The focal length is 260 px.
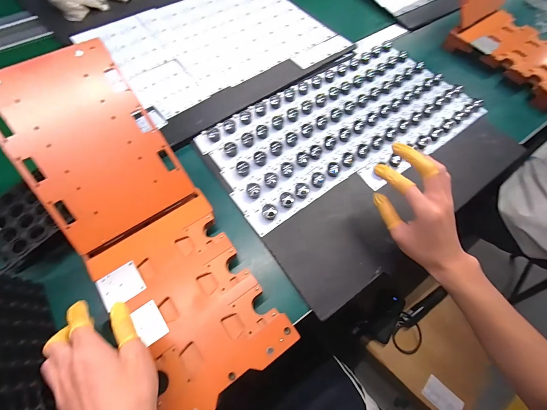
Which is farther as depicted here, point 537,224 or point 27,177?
point 537,224

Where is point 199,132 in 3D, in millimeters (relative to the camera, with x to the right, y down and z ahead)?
(-131, -129, 466)

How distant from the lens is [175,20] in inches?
23.14

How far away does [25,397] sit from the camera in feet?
0.811

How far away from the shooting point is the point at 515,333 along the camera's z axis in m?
0.326

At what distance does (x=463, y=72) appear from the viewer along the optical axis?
58.3cm

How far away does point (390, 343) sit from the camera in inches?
32.15

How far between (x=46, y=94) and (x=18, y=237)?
0.597ft

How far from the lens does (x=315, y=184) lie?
0.426 meters

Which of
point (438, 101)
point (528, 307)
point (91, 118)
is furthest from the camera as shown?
point (528, 307)

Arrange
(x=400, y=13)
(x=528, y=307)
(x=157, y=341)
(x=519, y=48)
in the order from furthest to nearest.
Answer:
(x=528, y=307) > (x=400, y=13) > (x=519, y=48) > (x=157, y=341)

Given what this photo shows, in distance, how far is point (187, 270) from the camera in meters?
0.339

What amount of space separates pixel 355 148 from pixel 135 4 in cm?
63.9

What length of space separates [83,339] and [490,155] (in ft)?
2.130

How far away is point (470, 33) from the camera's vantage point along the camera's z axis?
60.0 cm

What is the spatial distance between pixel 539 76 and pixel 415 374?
0.814m

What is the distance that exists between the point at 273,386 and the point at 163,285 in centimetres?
32.9

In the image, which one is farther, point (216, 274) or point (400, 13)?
point (400, 13)

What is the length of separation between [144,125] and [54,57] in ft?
0.413

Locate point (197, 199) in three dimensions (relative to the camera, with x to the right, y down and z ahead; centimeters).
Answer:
(-11.0, -0.8, 38.2)

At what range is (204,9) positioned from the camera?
61.3 centimetres

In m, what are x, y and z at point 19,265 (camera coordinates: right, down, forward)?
(-0.343, 0.081, 0.355)

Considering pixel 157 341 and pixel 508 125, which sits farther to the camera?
pixel 508 125
